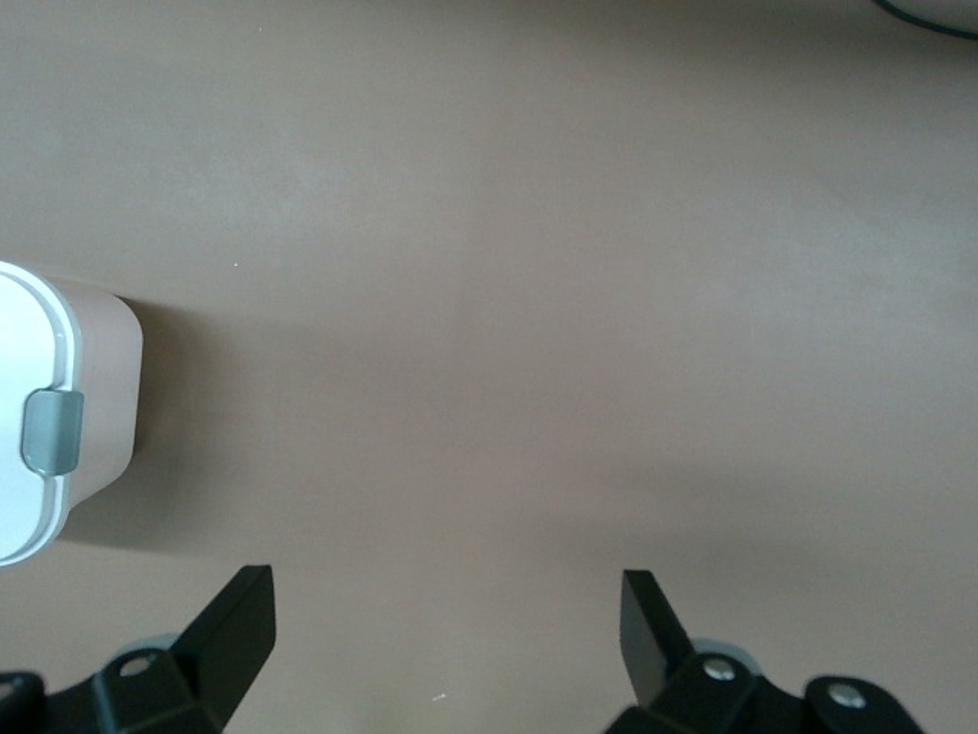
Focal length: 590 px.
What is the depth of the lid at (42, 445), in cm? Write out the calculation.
Actual span: about 20.9 cm
Endpoints: (42, 279), (42, 546)
Apparent span = 546 - 279 = 267 px
Distance from the camera = focal length * actual span / apparent span = 590 * 20.9 / 267 = 46.2 cm
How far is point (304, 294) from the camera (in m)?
0.585
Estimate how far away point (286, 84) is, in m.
0.562
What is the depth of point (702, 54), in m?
0.560
